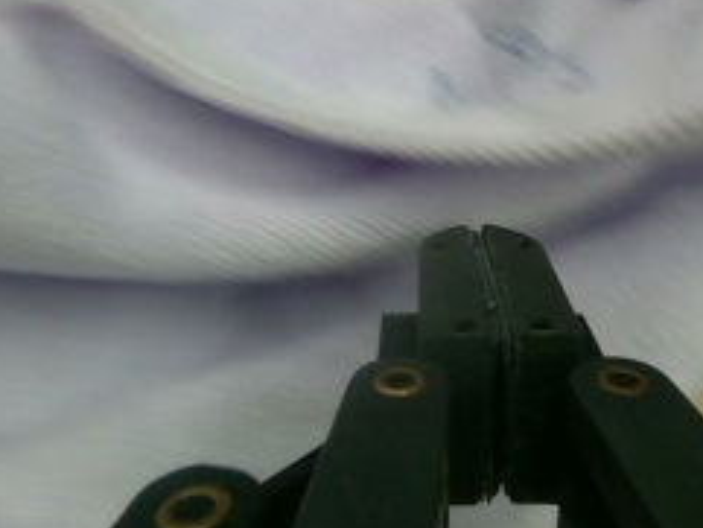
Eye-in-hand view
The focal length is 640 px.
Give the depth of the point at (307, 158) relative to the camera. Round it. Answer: 0.15 metres
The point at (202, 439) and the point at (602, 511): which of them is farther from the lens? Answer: the point at (202, 439)
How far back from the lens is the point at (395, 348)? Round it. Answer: 0.09 metres
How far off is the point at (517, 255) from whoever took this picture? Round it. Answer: 0.10 metres
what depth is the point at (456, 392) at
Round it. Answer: 0.08 metres
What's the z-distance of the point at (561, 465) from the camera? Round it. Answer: 0.08 metres
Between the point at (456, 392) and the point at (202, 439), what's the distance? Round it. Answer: 0.07 metres
